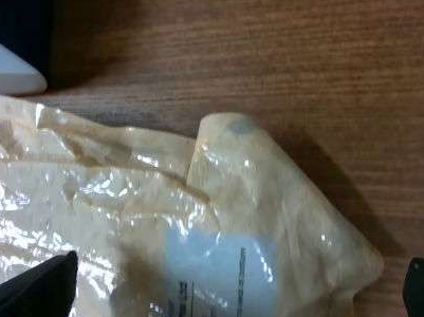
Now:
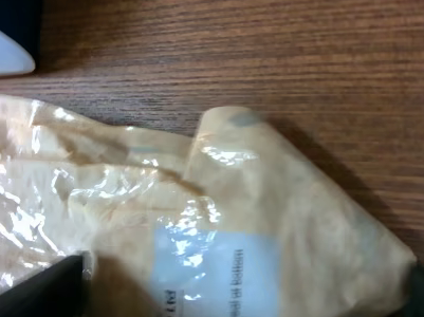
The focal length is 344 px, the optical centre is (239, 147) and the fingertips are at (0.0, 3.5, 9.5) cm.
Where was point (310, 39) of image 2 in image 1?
[282, 60]
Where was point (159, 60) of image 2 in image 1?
[156, 80]
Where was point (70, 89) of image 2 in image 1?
[77, 105]
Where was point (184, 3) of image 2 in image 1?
[176, 31]
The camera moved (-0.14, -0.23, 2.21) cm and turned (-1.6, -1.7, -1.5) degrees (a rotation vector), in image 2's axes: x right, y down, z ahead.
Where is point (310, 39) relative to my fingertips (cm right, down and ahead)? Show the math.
In image 1: (282, 60)
Lens distortion: small
Corrected for the turn = (282, 60) rotated by (1.6, 1.7, 1.5) degrees = (295, 51)
Parallax in x = 295 - 310 = -15 px
Pixels from centre = 295 - 239 = 56 px
Depth = (focal length * move right - pixels from centre * move ahead) / parallax = (344 * (-0.14) - 56 * 2.21) / (-15) = (-48.16 - 123.76) / (-15) = -171.92 / (-15) = 11.5 cm
Right of the camera = (x - centre x) * depth / focal length = (310 - 239) * 11.5 / 344 = 2.4 cm
Down from the camera = (y - centre y) * depth / focal length = (39 - 147) * 11.5 / 344 = -3.6 cm
From the fingertips = (right, down, depth) - fingertips = (2.4, -3.6, 11.5) - (0.0, 3.5, 9.5) = (2.4, -7.1, 2.0) cm
Would the fingertips close on that exact spot? no
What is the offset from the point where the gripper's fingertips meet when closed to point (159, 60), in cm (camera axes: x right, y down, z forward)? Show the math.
In image 1: (156, 80)
Lens distortion: small
Corrected for the turn = (156, 80) rotated by (1.6, 1.7, 1.5) degrees = (168, 68)
Parallax in x = 168 - 159 = 9 px, too small to triangulate
Depth by eye ~ 12.9 cm
Right of the camera = (x - centre x) * depth / focal length = (159 - 239) * 12.9 / 344 = -3.0 cm
Down from the camera = (y - centre y) * depth / focal length = (60 - 147) * 12.9 / 344 = -3.3 cm
From the fingertips = (right, down, depth) - fingertips = (-3.0, -3.3, 12.9) - (0.0, 3.5, 9.5) = (-3.0, -6.8, 3.4) cm
Would the fingertips close on that exact spot? no
